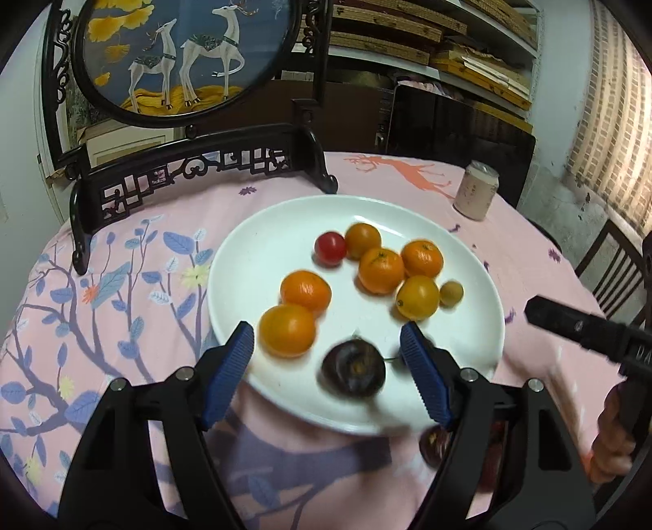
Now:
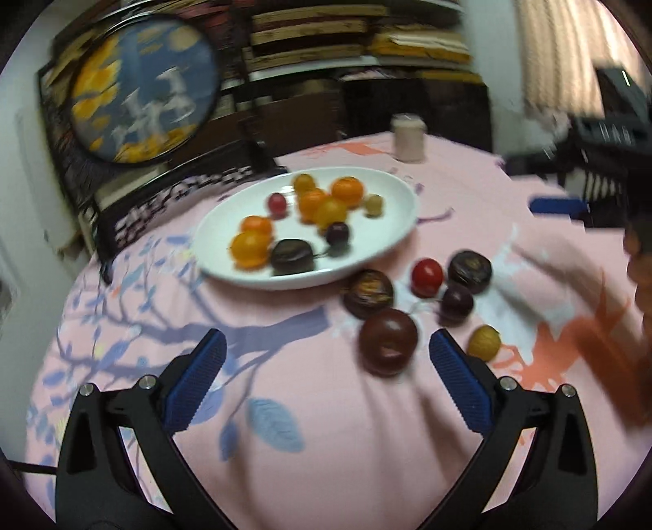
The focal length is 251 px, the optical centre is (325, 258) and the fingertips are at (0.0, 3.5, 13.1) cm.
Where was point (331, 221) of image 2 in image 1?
[411, 317]
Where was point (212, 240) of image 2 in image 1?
[233, 277]
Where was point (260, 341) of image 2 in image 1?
[303, 472]
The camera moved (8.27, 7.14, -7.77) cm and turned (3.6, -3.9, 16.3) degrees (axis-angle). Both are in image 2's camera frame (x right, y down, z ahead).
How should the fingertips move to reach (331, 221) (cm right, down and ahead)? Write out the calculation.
Match in image 1: (411, 317)
Lens distortion: small
Without the rotation = (411, 317) rotated by (-3.6, 3.9, -16.3) degrees = (448, 305)
Disparity in x = 448 - 331 = 117 px
Pixels from centre = 448 - 325 = 123 px
Depth = (focal length × move right - pixels from centre × move ahead) / disparity = (251 × 8.27 - 123 × (-7.77)) / 117 = (2075.77 - (-955.71)) / 117 = 3031.48 / 117 = 25.9 cm
Right of the camera = (x - centre x) × depth / focal length = (331 - 325) × 25.9 / 251 = 0.6 cm
Down from the camera = (y - centre y) × depth / focal length = (221 - 258) × 25.9 / 251 = -3.8 cm
Offset = (right, down, depth) - fingertips = (0.6, -3.8, 25.9) - (0.0, 3.5, 13.1) = (0.6, -7.3, 12.8) cm
Between the fingers? no
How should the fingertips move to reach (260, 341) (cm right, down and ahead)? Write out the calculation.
Match in image 1: (303, 472)
Lens distortion: too large to triangulate
Estimated depth ≈ 18.1 cm
Right of the camera ≈ -5.0 cm
Down from the camera ≈ 6.4 cm
Offset = (right, down, depth) - fingertips = (-5.0, 6.4, 18.1) - (0.0, 3.5, 13.1) = (-5.0, 2.9, 5.0) cm
Between the fingers? no
